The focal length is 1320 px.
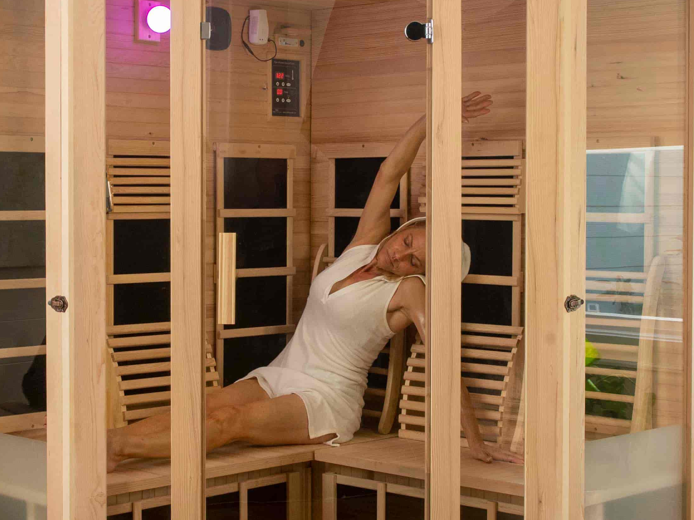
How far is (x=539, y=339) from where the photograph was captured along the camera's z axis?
3.33m

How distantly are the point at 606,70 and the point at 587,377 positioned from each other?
2.58 ft

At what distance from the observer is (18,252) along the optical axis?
11.1ft

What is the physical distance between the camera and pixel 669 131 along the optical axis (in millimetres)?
3590

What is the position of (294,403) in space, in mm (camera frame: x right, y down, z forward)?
(-132, 357, 3289)

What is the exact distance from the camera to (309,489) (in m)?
3.29

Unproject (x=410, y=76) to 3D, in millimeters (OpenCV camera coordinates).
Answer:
(156, -455, 3261)

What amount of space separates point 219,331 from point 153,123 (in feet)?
1.77

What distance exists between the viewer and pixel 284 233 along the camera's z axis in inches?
128

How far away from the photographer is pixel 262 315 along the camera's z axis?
3.27m

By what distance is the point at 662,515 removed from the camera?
3.65m

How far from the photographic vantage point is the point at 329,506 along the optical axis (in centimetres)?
329

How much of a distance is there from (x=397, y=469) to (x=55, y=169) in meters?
1.14

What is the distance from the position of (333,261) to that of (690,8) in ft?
4.11

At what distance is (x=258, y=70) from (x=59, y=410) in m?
0.99

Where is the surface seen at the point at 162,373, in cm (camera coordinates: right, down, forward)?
(-46, 28, 328)

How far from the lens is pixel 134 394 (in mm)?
3284

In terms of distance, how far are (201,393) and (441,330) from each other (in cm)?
62
